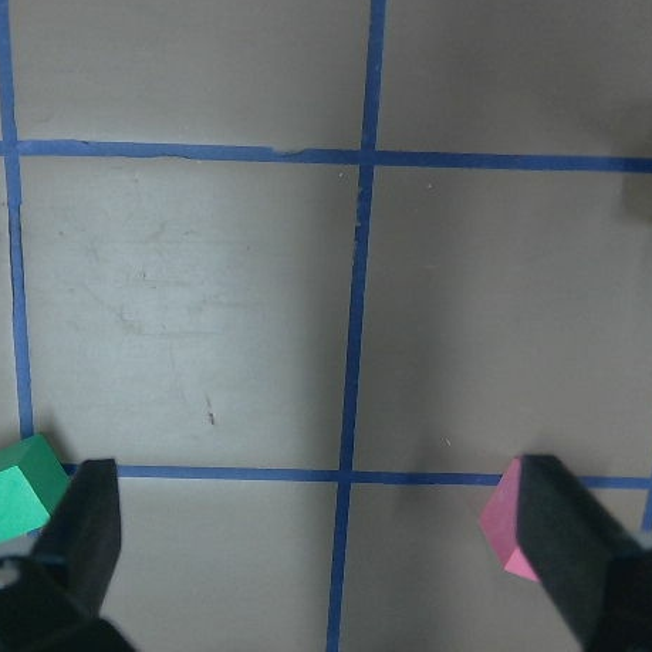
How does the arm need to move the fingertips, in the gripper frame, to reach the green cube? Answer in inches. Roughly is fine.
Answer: 8 inches left, 6 inches down, 10 inches forward
